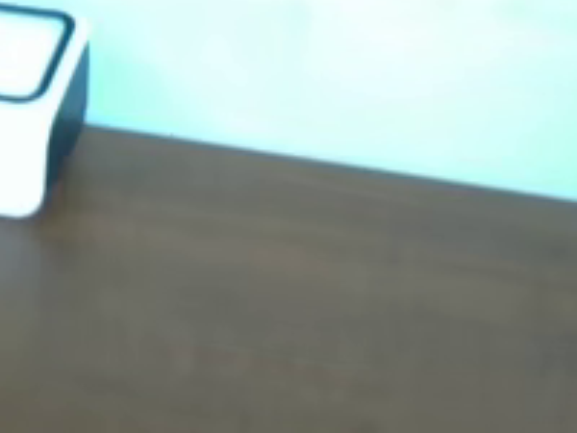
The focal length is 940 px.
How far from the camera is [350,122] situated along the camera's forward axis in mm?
646

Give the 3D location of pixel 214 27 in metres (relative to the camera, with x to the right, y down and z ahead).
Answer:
(-0.050, -0.122, 0.624)

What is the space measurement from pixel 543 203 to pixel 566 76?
0.270 feet

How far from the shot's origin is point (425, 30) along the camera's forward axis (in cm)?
61.2

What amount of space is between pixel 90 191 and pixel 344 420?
238 mm

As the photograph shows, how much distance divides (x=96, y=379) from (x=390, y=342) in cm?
15.4

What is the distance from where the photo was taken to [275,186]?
620 mm

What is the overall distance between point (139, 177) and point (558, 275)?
0.262 metres

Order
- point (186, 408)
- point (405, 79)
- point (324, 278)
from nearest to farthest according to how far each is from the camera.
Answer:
point (186, 408), point (324, 278), point (405, 79)

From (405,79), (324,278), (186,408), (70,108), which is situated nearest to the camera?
(186,408)

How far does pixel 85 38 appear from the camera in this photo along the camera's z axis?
575 mm

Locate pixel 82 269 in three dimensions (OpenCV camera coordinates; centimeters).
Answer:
(-11.5, 2.9, 50.9)

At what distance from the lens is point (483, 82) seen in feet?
2.047

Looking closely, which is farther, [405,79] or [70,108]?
[405,79]

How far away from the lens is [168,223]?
56.4 centimetres

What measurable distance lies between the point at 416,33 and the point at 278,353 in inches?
9.69

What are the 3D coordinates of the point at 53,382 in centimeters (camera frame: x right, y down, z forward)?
(-11.1, 7.8, 42.7)

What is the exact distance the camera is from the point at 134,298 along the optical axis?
0.494 m

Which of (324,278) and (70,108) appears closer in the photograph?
(324,278)

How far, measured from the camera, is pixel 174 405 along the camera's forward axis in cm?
42.6

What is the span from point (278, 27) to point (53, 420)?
0.316m

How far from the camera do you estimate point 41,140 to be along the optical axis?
0.526 metres
